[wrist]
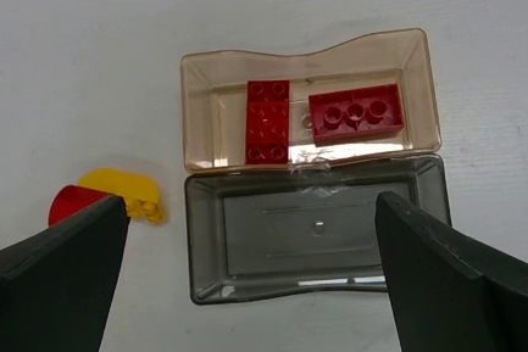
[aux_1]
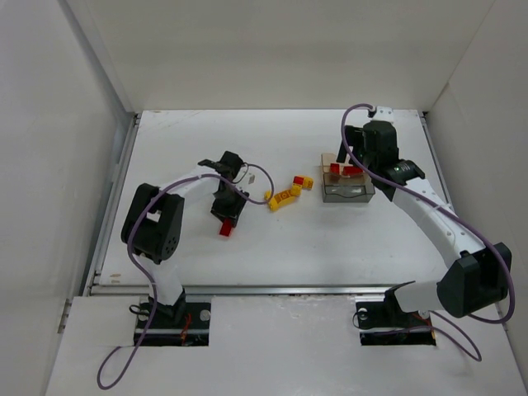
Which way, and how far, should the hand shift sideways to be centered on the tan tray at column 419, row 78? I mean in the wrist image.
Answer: 4.2 inches to the right
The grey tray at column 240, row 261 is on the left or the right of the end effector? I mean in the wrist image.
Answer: left
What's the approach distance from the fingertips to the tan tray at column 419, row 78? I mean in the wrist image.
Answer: roughly 6.0 inches
